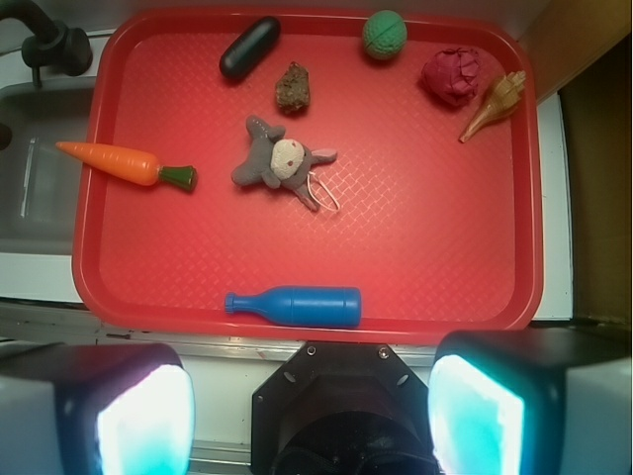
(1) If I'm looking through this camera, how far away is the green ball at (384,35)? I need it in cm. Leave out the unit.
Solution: 27.6
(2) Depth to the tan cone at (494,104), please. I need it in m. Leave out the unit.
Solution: 0.284
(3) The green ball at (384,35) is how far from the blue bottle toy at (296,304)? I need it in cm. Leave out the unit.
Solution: 24.3
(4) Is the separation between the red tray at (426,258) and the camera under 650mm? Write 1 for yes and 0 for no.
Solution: 1
